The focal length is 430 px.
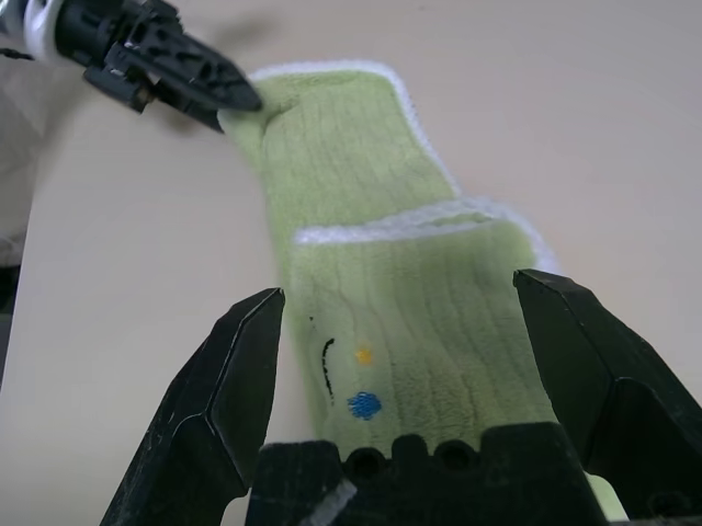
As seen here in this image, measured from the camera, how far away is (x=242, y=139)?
0.950 feet

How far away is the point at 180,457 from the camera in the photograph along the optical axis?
73 millimetres

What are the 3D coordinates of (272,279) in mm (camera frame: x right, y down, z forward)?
(-38, 9, 227)

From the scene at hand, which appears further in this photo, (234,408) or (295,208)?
(295,208)

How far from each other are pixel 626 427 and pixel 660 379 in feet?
0.04

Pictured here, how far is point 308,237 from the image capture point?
0.23 meters

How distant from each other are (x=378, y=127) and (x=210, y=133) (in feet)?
0.38

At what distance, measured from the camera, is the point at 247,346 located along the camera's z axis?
98mm

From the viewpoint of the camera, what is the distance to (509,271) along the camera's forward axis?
221mm

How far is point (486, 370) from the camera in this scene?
19.0 centimetres

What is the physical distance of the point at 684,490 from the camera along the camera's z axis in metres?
0.07

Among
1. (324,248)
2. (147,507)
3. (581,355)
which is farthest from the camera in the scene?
(324,248)

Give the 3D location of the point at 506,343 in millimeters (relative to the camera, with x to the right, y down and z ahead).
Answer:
(73, 37, 196)

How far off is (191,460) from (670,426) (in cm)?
7.9

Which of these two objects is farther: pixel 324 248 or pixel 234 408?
pixel 324 248

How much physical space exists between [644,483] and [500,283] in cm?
14.7

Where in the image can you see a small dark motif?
(365, 407)

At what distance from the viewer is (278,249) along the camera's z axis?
23.7cm
